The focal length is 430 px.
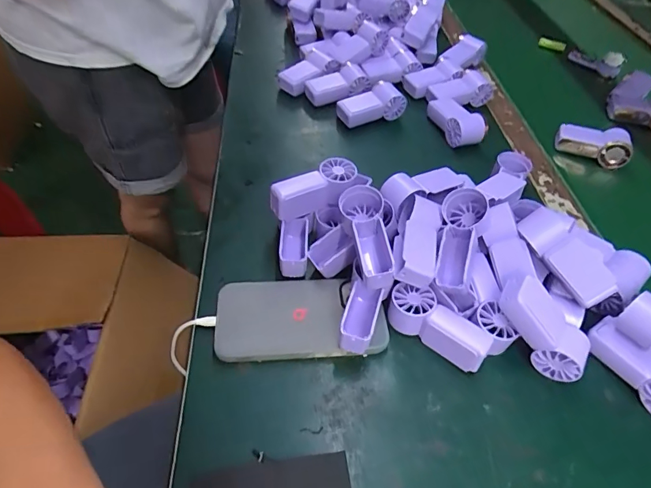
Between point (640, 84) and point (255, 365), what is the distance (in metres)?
0.81

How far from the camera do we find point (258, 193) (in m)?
0.49

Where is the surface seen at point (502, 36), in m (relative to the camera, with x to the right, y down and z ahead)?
(0.423, -0.498, 1.029)

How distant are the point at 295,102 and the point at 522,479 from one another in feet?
1.83

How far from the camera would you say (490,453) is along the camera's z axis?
13.13 inches

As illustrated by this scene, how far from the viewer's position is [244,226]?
1.516 ft

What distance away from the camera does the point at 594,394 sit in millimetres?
372

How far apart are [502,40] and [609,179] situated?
57.0 centimetres

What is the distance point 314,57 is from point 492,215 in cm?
41.7

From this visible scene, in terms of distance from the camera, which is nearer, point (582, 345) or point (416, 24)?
point (582, 345)

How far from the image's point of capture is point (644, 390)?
0.36 metres

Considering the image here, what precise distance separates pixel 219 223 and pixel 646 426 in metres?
0.43

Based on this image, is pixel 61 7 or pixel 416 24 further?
pixel 416 24

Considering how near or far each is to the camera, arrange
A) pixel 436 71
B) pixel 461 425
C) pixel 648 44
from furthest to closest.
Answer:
pixel 648 44, pixel 436 71, pixel 461 425

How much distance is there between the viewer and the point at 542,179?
56.8 centimetres

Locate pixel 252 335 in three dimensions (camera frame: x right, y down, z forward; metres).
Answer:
(-0.062, 0.078, 0.365)

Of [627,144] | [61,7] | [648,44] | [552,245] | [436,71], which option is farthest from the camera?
[648,44]

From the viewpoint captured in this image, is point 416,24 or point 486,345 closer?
point 486,345

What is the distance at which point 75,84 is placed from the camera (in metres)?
0.57

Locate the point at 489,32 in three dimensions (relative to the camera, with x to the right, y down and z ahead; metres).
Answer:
(0.393, -0.508, 1.033)

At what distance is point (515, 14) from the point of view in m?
1.04

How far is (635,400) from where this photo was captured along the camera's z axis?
368 millimetres

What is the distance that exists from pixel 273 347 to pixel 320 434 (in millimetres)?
78
